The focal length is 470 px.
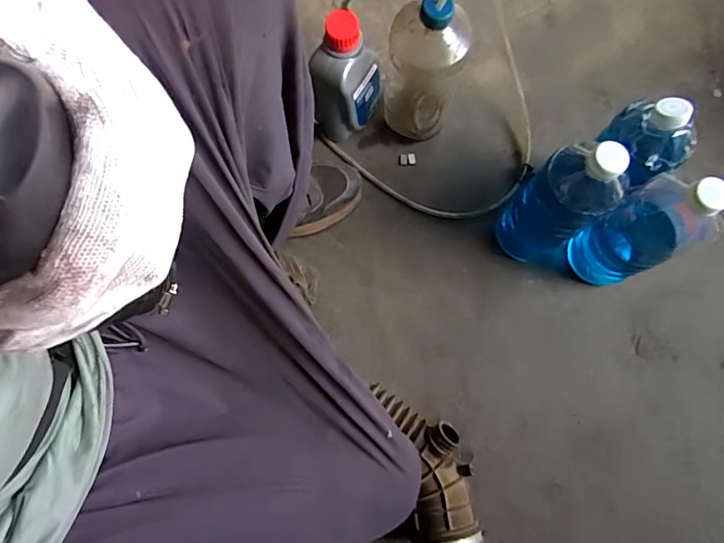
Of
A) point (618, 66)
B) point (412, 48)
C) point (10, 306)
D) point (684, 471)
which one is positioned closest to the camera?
point (10, 306)

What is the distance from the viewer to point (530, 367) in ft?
2.330

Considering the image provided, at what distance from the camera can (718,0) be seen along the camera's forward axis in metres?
0.866

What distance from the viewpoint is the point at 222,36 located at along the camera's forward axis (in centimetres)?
26.4

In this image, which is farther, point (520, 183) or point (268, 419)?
point (520, 183)

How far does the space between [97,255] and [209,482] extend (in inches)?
12.24

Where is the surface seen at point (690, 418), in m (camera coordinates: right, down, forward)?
(0.494, 0.222, 0.702)

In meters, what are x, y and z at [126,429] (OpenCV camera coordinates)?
(-0.198, 0.133, 0.392)

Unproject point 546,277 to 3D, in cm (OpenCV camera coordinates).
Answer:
(29.1, 1.0, 74.4)

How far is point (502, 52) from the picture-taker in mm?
821

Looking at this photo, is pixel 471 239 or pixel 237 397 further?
pixel 471 239

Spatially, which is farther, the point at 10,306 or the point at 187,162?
the point at 187,162

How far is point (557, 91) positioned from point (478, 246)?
33.5cm

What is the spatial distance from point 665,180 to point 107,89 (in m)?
0.631

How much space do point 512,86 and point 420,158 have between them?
0.689 ft

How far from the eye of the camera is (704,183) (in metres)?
0.517

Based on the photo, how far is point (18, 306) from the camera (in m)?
0.153

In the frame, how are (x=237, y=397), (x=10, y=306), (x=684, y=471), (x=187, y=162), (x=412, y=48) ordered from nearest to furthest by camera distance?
(x=10, y=306) < (x=187, y=162) < (x=237, y=397) < (x=412, y=48) < (x=684, y=471)

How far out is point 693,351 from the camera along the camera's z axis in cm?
73.3

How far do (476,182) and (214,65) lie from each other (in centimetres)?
58.7

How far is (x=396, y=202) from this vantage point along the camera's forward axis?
781 mm

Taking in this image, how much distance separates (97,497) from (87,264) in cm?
30.2

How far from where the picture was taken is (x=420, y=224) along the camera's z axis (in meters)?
0.776
